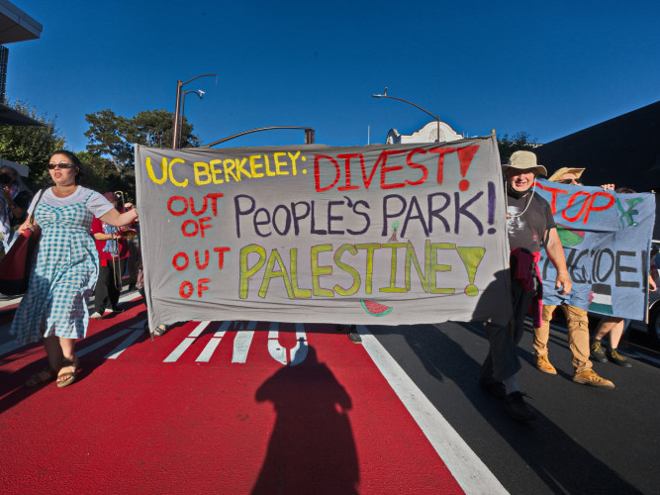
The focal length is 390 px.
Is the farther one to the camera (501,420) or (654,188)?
(654,188)

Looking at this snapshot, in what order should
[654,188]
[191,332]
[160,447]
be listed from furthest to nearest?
[654,188]
[191,332]
[160,447]

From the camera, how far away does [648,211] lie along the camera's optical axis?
428 cm

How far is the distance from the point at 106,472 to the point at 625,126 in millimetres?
23865

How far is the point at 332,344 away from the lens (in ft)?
15.7

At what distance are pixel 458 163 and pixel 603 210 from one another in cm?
234

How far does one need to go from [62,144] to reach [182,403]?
1133 inches

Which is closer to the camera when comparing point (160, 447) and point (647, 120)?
point (160, 447)

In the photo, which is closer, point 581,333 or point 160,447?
point 160,447

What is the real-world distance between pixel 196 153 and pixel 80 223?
116cm

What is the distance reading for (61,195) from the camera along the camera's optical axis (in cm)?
325

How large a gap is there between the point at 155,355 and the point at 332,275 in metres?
2.29

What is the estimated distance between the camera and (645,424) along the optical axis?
2.97 m

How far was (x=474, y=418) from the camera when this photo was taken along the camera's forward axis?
9.65 feet

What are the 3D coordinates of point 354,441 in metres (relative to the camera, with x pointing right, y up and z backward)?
(0.16, -1.28, -2.55)

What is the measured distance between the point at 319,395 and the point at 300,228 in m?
1.41

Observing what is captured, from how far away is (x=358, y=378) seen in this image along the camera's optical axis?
144 inches

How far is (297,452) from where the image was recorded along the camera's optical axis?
7.81ft

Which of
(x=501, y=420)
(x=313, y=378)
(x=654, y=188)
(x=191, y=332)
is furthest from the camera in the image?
(x=654, y=188)

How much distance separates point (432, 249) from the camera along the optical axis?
10.2 ft

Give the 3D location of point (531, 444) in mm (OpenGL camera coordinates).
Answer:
(1366, -1329, -2615)

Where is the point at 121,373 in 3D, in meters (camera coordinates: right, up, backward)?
(-1.94, -1.17, -3.56)

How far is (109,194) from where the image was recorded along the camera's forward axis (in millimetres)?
5266
